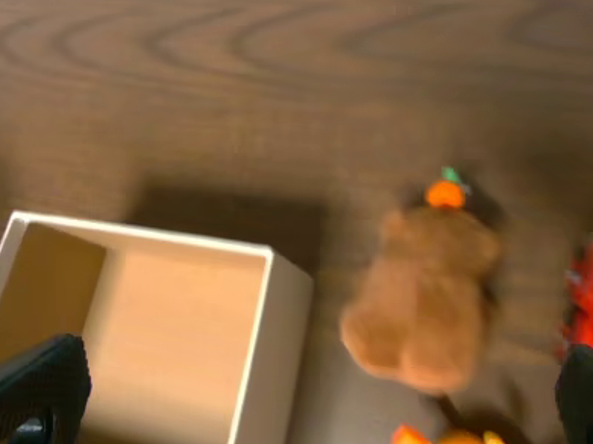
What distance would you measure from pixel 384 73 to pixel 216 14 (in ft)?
0.582

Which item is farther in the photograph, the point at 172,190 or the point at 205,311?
the point at 172,190

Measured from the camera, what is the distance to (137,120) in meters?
0.449

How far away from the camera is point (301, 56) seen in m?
0.419

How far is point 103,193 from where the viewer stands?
1.431 ft

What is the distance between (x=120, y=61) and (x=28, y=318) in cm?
25.4

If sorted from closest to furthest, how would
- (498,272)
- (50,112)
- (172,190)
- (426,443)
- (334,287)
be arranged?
(426,443) → (498,272) → (334,287) → (172,190) → (50,112)

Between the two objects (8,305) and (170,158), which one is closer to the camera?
(8,305)

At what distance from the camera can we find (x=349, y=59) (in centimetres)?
40.5

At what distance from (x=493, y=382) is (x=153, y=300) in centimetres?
25.4

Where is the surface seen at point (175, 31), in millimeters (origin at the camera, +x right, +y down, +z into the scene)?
(-115, -183, 465)

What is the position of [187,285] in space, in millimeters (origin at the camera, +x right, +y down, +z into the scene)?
(-84, 49, 389)

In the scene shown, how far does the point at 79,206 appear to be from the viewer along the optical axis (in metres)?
0.439

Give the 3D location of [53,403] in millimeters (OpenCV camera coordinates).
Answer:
(-43, 32, 91)

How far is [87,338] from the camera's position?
40.1 centimetres

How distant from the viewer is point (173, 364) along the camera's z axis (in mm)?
374

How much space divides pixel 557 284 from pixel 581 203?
0.192ft

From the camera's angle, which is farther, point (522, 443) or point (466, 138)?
point (466, 138)

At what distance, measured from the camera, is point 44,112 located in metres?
0.482

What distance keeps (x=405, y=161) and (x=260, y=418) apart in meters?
0.205

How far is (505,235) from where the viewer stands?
33.4 centimetres

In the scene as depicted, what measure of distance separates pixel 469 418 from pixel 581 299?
0.102 metres

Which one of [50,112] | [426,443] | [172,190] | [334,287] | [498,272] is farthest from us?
[50,112]
